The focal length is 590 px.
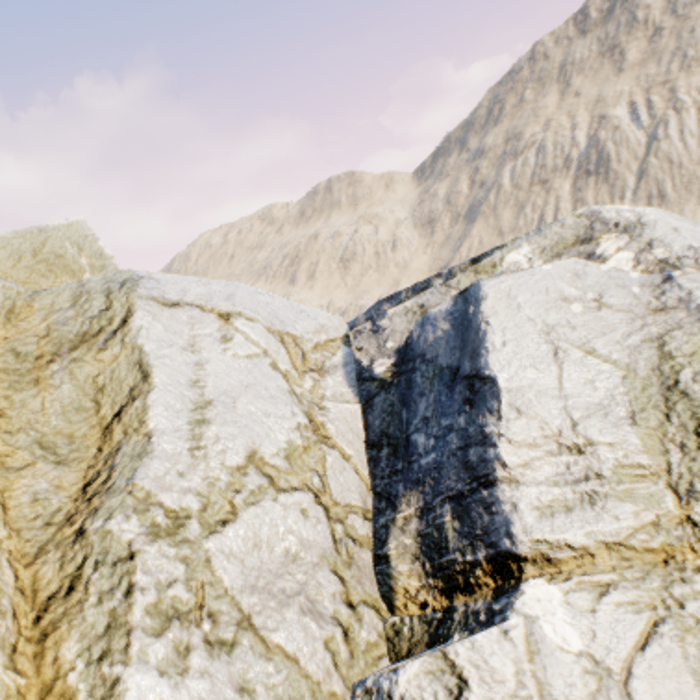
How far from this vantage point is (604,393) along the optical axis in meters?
5.48

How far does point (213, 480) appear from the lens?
16.5 feet

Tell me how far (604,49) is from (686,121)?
26233 millimetres

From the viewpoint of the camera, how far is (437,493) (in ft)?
18.3

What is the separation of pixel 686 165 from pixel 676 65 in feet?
54.9

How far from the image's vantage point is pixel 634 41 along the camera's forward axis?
3156 inches

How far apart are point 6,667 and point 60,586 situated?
2.12 feet

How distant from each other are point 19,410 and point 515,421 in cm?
460

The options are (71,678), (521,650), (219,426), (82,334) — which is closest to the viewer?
(71,678)

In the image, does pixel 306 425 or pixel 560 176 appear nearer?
pixel 306 425

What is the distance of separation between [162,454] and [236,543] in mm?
989

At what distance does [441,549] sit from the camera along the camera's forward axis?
5238 mm

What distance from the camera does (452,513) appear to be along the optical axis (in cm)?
529

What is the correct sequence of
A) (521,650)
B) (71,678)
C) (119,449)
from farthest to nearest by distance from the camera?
(119,449), (521,650), (71,678)

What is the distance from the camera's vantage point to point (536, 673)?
396 centimetres

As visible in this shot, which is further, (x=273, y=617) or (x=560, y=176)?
(x=560, y=176)

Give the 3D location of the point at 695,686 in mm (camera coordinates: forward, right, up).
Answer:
(3918, 2177, -2171)

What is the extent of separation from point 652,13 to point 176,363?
3614 inches

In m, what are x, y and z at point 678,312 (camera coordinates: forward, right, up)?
(5.99, 2.95, 0.29)

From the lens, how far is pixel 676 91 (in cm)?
6699

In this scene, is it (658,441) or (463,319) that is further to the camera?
(463,319)

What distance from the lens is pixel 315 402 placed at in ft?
22.9

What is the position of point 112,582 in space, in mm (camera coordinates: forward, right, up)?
(3789, -1659, -1623)
